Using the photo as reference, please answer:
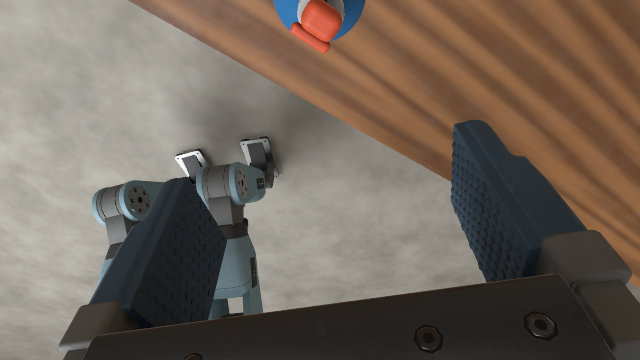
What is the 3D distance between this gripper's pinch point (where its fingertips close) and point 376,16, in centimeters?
42.9

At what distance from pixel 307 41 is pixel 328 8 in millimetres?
30

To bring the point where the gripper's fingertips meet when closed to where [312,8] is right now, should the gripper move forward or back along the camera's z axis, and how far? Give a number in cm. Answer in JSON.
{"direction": "forward", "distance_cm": 11.7}

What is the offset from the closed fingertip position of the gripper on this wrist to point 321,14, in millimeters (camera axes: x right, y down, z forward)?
(-1, -125, 118)

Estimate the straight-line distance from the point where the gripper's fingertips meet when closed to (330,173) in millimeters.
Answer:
1492

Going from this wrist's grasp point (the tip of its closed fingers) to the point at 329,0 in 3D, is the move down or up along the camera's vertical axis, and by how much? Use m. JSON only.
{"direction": "up", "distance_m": 0.145}

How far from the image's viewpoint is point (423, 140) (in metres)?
0.62

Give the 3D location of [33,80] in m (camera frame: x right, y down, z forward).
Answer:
(-1.092, -0.379, 1.299)

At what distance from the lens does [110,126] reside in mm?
1434

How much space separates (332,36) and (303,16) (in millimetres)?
26

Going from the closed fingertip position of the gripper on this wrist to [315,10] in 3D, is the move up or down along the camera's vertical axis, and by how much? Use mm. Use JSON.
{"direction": "up", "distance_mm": 127}

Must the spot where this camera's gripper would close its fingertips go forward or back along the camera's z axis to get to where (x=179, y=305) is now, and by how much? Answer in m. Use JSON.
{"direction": "back", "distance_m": 0.026}

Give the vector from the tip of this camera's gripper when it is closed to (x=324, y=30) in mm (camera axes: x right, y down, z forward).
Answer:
(2, -116, 125)

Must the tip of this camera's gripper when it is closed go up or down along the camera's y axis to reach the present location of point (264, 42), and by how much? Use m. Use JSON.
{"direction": "up", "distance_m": 0.206}

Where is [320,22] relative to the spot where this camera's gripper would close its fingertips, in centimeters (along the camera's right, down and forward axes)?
(-0.1, -12.0, 12.2)

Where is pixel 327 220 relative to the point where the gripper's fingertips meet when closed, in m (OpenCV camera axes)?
(0.038, 0.214, 1.702)

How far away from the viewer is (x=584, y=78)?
0.55m

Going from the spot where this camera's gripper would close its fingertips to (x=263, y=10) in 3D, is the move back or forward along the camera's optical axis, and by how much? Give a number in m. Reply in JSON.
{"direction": "forward", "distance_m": 0.343}

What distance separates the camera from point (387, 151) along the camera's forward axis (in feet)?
5.07

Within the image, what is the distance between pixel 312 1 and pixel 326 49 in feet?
0.12
